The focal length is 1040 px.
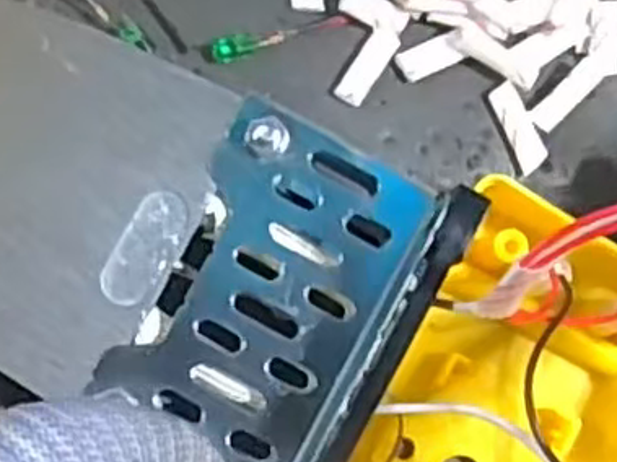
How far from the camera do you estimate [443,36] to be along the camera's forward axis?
9.45 inches

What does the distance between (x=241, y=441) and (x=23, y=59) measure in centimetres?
8.7

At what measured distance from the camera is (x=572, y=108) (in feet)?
0.805

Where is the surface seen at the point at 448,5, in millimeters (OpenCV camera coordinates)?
(31, -50, 237)

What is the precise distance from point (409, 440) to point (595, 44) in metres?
0.100

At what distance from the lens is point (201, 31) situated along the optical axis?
0.231 meters

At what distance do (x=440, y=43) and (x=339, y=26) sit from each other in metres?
0.024

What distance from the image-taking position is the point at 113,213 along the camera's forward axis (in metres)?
0.204

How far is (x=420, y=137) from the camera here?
0.239 meters

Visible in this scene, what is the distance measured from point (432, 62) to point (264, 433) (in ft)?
0.307

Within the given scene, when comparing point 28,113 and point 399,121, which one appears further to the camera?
point 399,121

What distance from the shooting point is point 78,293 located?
0.661 feet

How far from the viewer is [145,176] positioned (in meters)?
0.205

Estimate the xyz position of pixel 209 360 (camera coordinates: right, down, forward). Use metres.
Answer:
(-0.019, 0.025, 0.202)

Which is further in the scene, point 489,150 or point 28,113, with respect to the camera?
point 489,150

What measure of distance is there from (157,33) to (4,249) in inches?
2.39

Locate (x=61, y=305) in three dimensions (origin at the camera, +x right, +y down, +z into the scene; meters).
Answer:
(-0.049, 0.015, 0.201)

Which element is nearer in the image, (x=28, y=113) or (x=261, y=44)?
(x=28, y=113)

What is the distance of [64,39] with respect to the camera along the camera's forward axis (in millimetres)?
207

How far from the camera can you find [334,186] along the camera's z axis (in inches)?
8.23

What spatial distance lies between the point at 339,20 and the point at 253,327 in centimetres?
7.6
